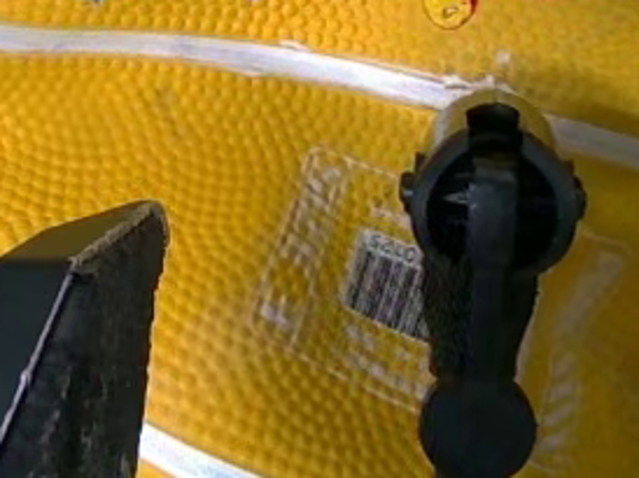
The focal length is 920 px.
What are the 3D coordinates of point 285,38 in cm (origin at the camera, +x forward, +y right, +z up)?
(14.0, -0.5, 3.1)

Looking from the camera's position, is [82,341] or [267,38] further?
[267,38]

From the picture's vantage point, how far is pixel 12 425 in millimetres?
63

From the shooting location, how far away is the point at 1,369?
0.218ft

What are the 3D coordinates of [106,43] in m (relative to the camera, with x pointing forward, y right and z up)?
(0.137, -0.032, 0.030)

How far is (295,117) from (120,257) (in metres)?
0.06

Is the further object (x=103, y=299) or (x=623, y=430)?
(x=623, y=430)

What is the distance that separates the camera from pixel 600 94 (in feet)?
0.40

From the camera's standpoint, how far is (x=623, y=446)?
0.371 feet

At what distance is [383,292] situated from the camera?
13.2 cm

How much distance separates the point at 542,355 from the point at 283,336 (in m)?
0.04

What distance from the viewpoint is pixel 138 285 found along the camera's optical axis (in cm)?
9.8

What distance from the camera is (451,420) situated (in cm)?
9.8

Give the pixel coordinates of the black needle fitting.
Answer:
(483, 201)

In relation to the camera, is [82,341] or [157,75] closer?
[82,341]

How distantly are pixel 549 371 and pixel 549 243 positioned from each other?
0.096 ft

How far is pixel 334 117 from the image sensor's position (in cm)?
14.0
